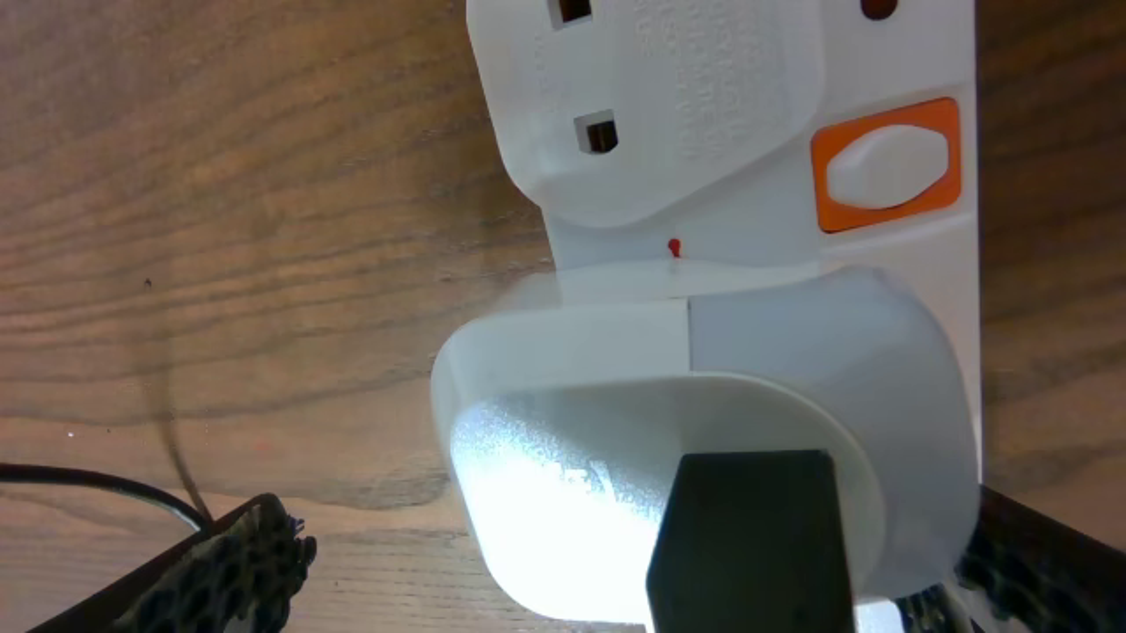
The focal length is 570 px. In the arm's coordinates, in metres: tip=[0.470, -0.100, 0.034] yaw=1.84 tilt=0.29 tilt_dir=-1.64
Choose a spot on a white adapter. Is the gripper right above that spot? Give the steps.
White adapter: pixel (736, 134)
Going straight down, the gripper lands at: (556, 523)
Gap right in the image ≈ 0.022 m
Gap up in the image ≈ 0.062 m
Image right, in the arm's axes = (cos(yaw), sin(yaw)) = (cos(1.84), sin(1.84)) = (-0.266, 0.964)
Image up, in the arm's axes = (-sin(yaw), cos(yaw)) = (-0.964, -0.266)
Move = gap right × image right + gap up × image up = 0.022 × (-0.266, 0.964) + 0.062 × (-0.964, -0.266) = (-0.066, 0.005) m
New position = tip + move = (0.470, -0.100) + (-0.066, 0.005) = (0.404, -0.095) m
Length of the move = √((-0.066)² + 0.005²) = 0.066 m
Lined up (within 0.02 m)? 0.066 ≥ 0.02, so no
